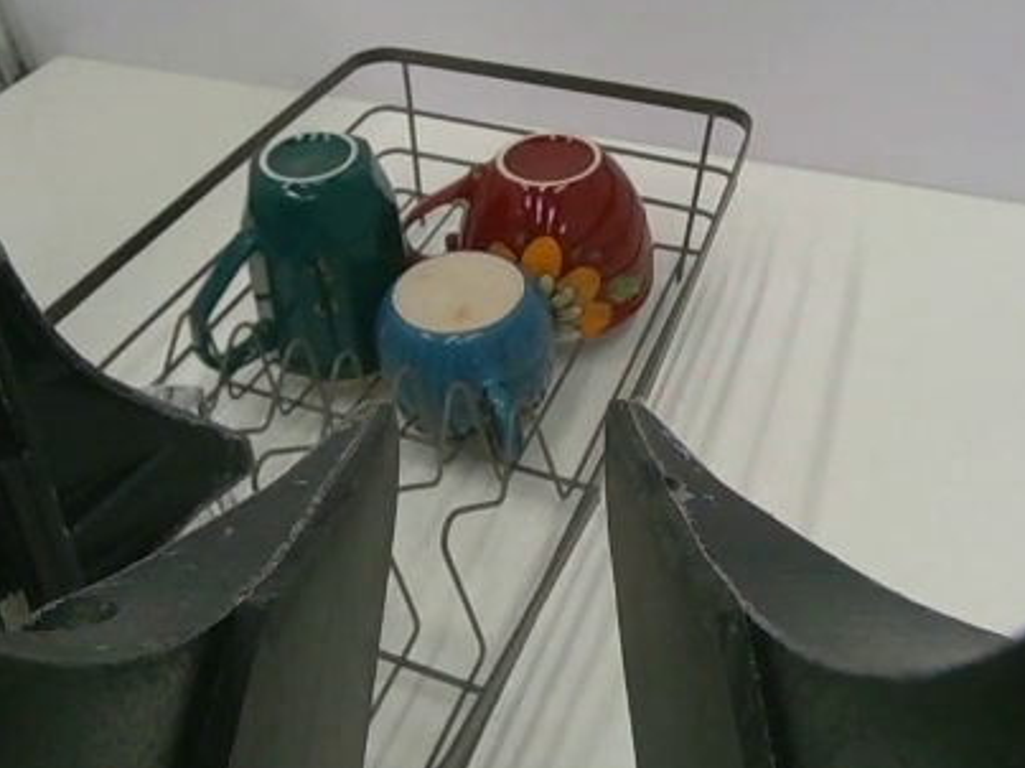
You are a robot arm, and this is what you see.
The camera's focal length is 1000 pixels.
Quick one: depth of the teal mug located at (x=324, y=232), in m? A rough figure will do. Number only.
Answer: 0.46
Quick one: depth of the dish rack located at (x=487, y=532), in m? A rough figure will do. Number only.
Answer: 0.46
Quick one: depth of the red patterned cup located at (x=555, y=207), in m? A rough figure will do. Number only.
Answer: 0.50
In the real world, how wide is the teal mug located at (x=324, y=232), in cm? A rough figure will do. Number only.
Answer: 8
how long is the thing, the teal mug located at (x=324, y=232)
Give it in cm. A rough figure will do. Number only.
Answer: 11
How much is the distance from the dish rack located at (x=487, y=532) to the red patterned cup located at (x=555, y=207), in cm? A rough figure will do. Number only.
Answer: 16
